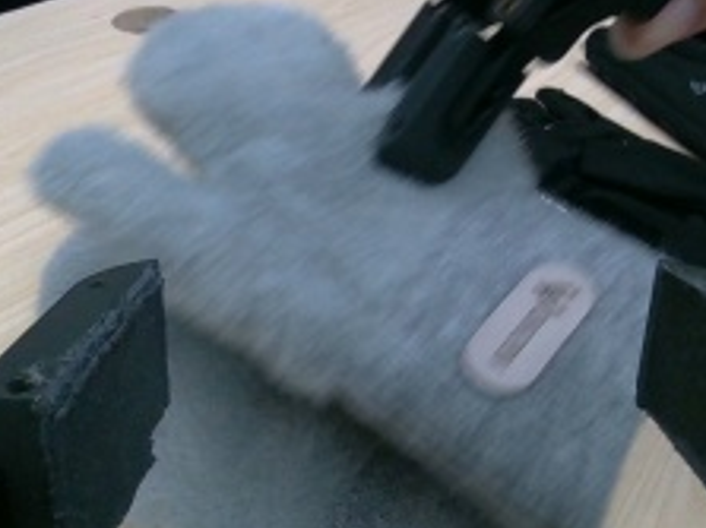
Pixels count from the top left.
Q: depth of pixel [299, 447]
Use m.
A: Looks like 0.193 m.
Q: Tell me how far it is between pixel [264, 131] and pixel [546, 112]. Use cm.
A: Close to 24.4 cm.
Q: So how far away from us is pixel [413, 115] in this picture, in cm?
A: About 16.5 cm.
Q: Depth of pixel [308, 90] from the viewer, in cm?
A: Its depth is about 19.8 cm.
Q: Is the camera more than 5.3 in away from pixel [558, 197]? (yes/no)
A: Yes.
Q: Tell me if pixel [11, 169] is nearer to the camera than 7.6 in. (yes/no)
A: No.
